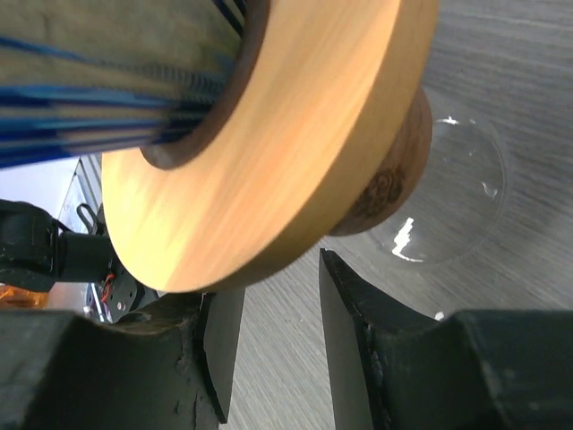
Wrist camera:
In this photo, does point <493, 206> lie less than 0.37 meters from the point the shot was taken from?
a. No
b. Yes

b

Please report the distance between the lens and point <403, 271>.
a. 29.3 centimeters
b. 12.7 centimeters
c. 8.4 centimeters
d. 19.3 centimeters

d

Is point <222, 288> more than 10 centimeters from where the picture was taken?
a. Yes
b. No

b

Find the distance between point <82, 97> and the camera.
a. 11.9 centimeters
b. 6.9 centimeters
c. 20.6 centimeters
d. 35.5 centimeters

b

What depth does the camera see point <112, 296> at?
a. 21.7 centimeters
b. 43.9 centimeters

b

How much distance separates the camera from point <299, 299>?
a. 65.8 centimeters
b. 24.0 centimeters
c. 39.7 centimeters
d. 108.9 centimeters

b

